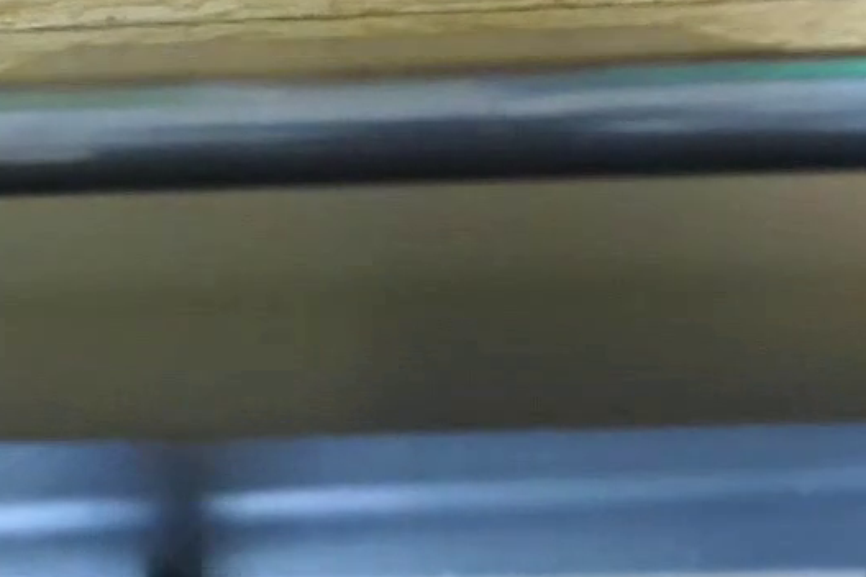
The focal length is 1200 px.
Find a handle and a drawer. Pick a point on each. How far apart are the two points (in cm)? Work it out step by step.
Handle: at (296, 135), depth ≈ 16.1 cm
Drawer: at (296, 363), depth ≈ 15.4 cm
Gap in the image plane ≈ 3.1 cm
Depth gap = 16.1 - 15.4 = 0.7 cm
Straight-line distance = sqrt(gap in the image plane^2 + depth gap^2) = sqrt(3.1^2 + 0.7^2) = 3.2 cm
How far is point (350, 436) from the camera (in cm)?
13.4
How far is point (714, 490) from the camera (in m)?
0.136
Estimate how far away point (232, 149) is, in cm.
16.2
